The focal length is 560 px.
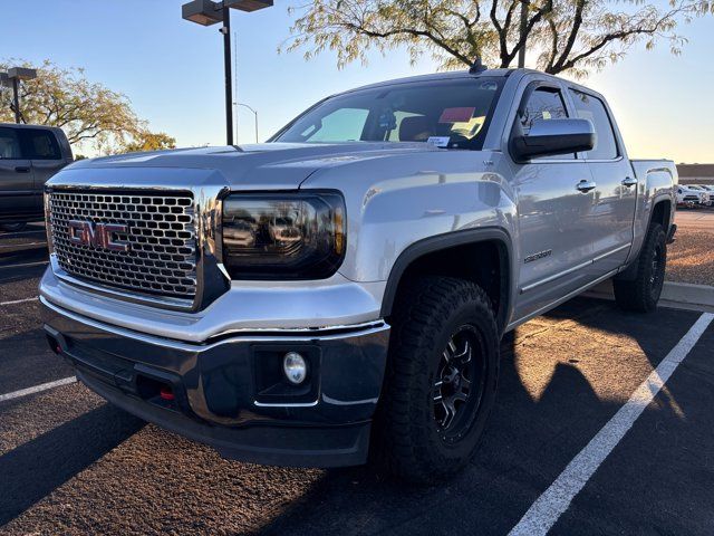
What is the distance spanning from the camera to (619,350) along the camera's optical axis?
444 cm

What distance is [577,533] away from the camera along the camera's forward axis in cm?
216

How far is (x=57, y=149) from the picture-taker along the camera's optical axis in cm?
1045

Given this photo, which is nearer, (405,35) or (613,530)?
(613,530)

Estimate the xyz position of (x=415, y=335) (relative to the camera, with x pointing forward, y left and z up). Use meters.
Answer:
(2.18, -0.23, -0.26)

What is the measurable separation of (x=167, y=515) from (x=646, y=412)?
2.62m

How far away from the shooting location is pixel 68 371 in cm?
390

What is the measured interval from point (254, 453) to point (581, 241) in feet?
8.77

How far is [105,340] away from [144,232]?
465mm

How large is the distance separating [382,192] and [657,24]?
14596 millimetres

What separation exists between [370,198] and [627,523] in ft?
5.34

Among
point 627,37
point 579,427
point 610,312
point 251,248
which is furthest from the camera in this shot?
point 627,37

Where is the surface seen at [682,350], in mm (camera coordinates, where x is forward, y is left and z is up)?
(4434, -2556, -645)

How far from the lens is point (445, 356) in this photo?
2.45 metres

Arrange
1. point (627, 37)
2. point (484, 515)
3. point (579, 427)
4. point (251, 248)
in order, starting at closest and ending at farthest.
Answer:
point (251, 248) → point (484, 515) → point (579, 427) → point (627, 37)

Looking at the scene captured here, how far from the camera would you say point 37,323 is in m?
5.19

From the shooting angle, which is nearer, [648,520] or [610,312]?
[648,520]

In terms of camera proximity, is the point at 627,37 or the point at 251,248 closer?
the point at 251,248

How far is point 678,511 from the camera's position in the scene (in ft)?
7.55

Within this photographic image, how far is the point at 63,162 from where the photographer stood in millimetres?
10547

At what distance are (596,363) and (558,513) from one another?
2.09m

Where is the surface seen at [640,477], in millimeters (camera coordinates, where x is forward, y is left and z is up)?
(2561, -1289, -950)

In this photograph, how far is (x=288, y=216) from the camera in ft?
6.27
